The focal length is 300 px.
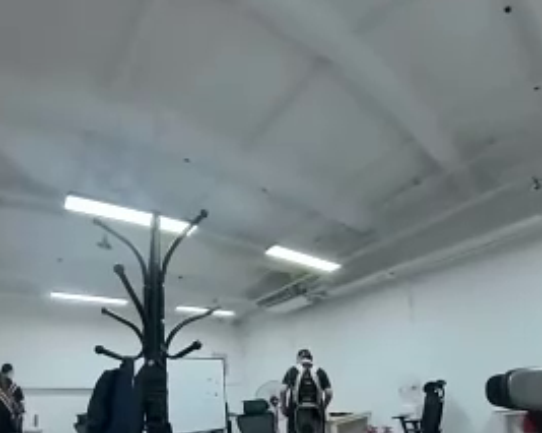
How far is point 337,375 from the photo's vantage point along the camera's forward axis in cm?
442.3

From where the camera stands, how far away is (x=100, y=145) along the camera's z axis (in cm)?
285.9

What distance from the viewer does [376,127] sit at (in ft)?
11.063

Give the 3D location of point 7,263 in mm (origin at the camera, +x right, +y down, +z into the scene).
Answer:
(-4006, 417, 3756)

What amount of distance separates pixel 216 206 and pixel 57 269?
2.847 meters

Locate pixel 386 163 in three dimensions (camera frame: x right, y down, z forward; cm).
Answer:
(140.1, -68.7, 384.3)

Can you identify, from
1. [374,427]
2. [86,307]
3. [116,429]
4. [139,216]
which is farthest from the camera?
[86,307]

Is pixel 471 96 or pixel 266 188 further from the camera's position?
pixel 266 188

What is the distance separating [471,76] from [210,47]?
2.368 meters

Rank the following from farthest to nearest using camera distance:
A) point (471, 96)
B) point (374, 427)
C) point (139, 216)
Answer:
point (374, 427) > point (471, 96) > point (139, 216)

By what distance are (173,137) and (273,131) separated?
3.219 ft

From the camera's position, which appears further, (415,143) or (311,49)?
(415,143)

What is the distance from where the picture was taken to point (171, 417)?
2.654m

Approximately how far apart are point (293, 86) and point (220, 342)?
462.1 centimetres

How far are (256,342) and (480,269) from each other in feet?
13.196

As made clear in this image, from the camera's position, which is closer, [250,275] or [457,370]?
[457,370]

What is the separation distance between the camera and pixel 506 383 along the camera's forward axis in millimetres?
153

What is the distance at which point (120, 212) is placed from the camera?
8.159 ft

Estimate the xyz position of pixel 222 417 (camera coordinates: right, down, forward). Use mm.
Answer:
(-565, 2353, 3051)

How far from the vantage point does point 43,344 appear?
160.51 inches

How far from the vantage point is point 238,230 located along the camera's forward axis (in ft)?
14.727

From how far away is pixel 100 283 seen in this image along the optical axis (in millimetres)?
4782

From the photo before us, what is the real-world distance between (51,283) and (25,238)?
1.319 m
